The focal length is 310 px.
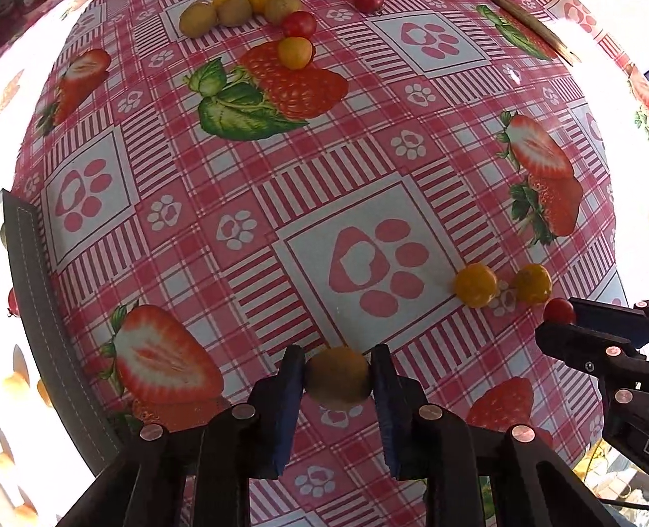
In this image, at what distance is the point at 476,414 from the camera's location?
12.8cm

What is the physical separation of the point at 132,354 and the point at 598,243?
0.291 metres

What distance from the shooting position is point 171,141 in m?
0.146

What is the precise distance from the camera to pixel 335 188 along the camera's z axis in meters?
0.145

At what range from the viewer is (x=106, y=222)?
13.7 centimetres

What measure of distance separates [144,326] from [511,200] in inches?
8.10

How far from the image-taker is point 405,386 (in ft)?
0.288

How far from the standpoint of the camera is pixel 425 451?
0.211 ft

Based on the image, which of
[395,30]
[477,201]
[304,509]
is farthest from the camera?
[395,30]

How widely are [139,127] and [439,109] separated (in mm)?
179

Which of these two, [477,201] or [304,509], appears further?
[477,201]

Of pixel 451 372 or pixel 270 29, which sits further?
pixel 270 29

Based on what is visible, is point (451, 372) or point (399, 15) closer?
point (451, 372)

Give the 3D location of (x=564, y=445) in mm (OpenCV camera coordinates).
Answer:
(147, 111, 120)

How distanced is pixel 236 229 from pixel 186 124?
74 millimetres

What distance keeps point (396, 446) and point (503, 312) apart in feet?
0.345

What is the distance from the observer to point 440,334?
134mm

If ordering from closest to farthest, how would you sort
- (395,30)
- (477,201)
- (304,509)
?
(304,509) → (477,201) → (395,30)

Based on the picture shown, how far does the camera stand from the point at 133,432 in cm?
11.8

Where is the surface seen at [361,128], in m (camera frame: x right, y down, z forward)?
(0.019, -0.072, 0.152)

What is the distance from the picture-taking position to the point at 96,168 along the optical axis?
0.142 metres

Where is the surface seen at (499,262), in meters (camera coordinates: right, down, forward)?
(0.091, -0.001, 0.142)

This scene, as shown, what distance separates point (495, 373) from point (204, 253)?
0.155 meters
